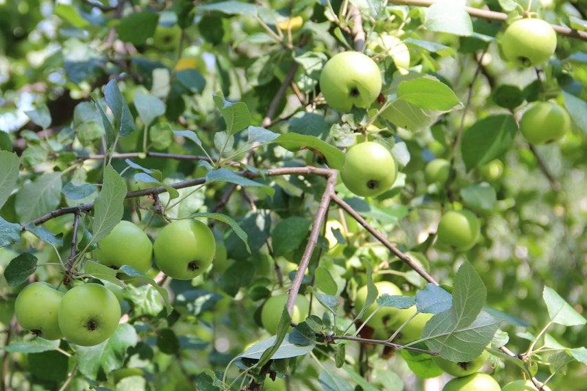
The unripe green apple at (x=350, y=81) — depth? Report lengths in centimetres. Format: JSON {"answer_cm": 87.8}
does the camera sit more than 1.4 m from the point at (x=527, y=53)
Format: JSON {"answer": false}
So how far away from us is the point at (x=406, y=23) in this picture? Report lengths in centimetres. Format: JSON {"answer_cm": 97.9}
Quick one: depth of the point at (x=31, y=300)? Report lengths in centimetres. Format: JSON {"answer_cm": 77.8}
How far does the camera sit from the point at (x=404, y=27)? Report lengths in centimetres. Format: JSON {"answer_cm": 98.6}
